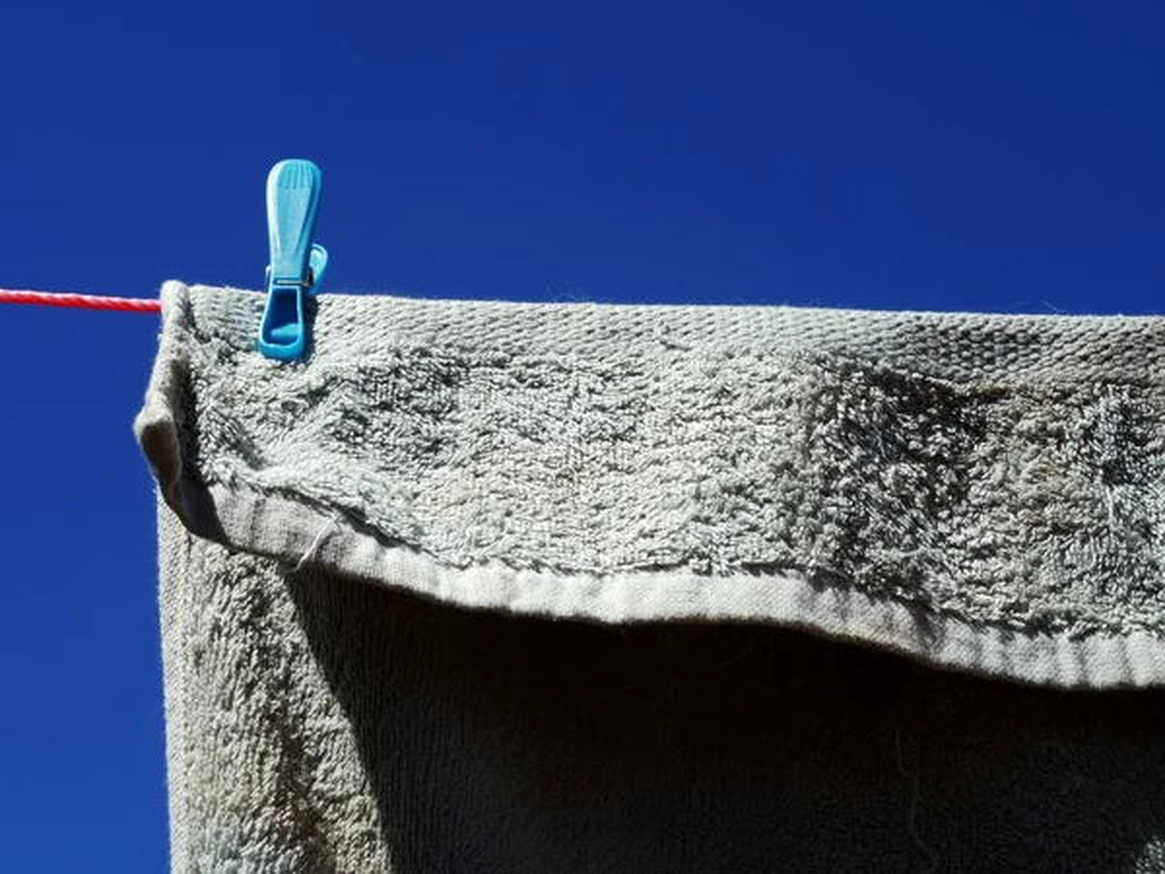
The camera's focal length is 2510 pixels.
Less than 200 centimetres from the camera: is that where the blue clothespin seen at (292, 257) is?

yes

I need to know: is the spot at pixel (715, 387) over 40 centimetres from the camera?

yes

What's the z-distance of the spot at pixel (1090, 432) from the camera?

93.9 centimetres, roughly.

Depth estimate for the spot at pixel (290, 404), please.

I'd estimate 88.3 centimetres.

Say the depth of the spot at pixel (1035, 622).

Looks like 90.1 centimetres.

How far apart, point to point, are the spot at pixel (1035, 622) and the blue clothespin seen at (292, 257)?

I'd say 30.1 centimetres.

